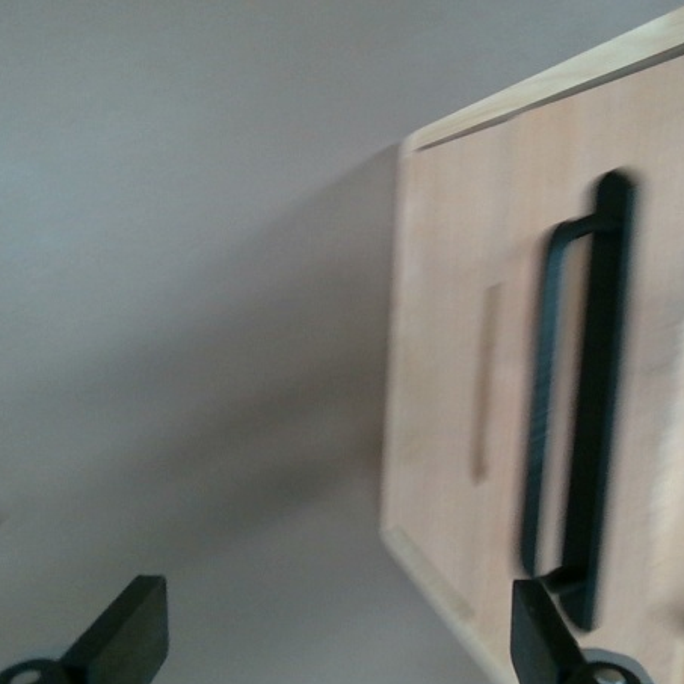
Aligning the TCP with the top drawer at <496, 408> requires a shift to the right.
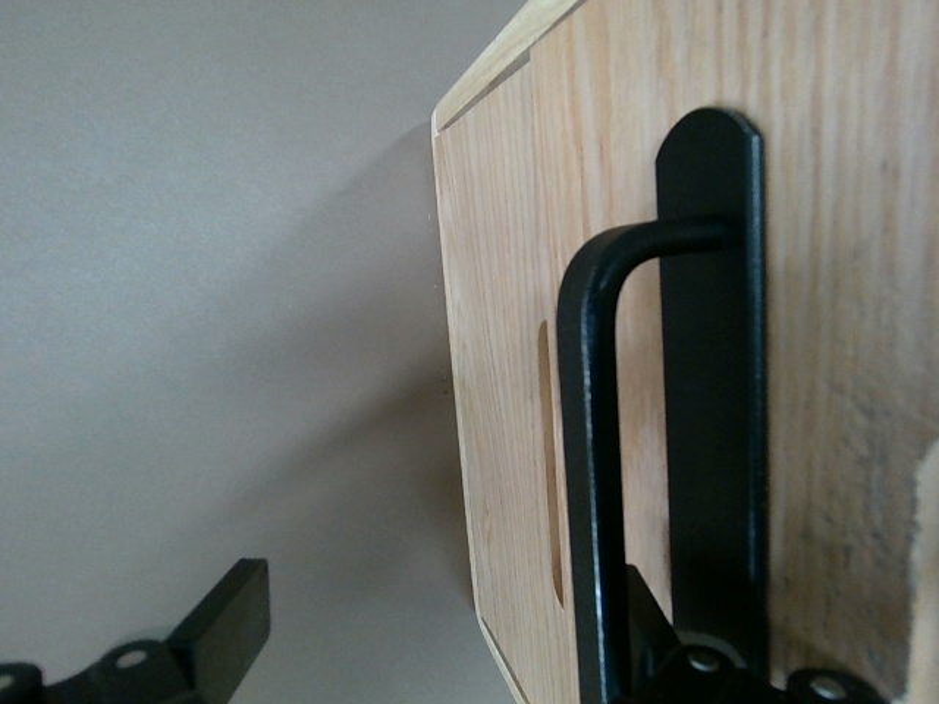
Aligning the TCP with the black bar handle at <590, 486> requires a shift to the right.
